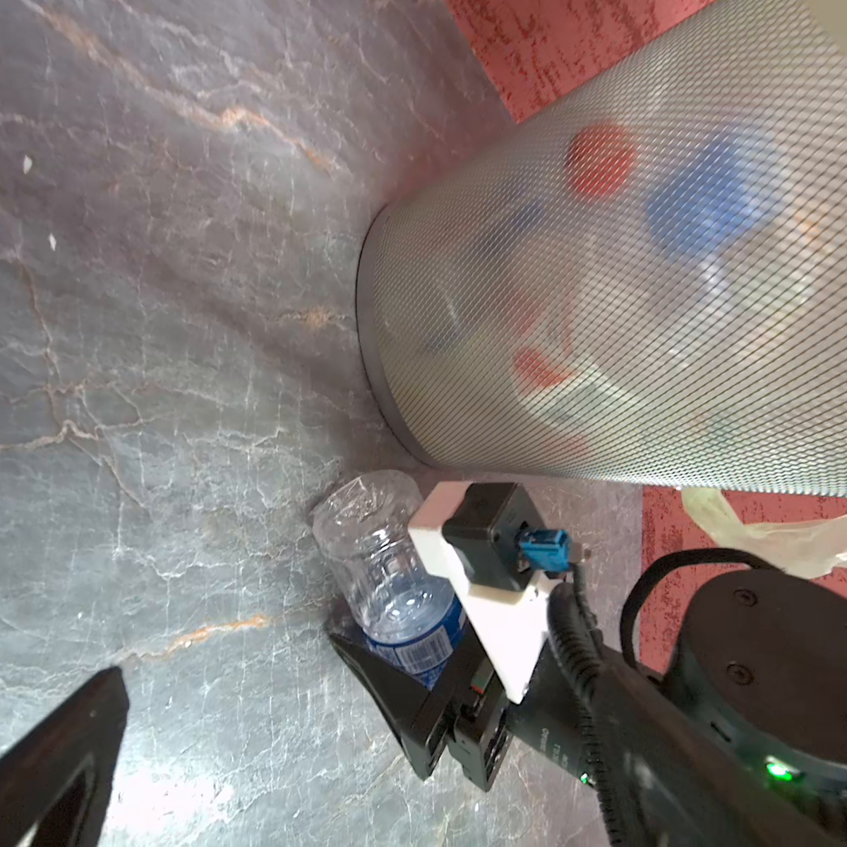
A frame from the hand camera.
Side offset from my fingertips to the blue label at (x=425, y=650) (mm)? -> right by 39 mm
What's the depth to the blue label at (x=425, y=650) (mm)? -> about 267 mm
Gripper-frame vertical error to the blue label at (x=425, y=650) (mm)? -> down by 140 mm
